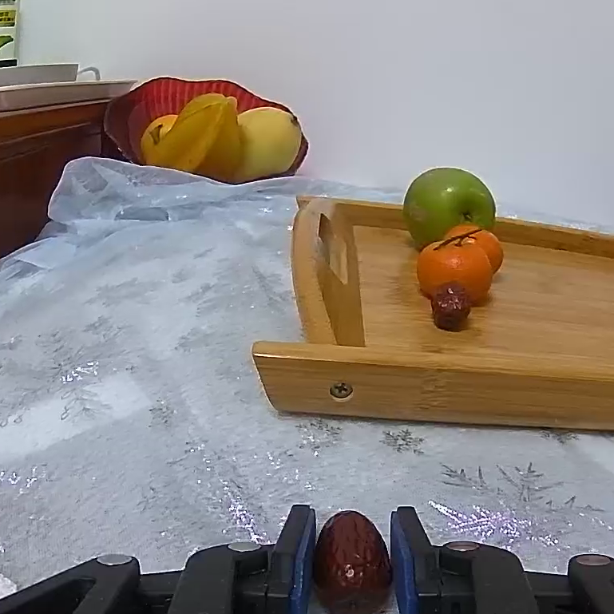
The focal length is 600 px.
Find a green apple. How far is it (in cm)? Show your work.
Location: (446, 198)
Edges: (403, 215), (488, 191)
Apparent span = sqrt((488 - 403)^2 + (215 - 191)^2) = 88 px
True span: about 5.7 cm
Depth = focal length * true span / apparent span = 600 * 5.7 / 88 = 38.9 cm
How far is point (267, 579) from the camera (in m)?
0.103
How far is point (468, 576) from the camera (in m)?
0.101
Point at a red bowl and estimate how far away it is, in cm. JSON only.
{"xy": [158, 97], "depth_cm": 59.3}
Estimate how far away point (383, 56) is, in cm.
67.3
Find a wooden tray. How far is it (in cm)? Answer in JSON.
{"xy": [580, 342], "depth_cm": 28.7}
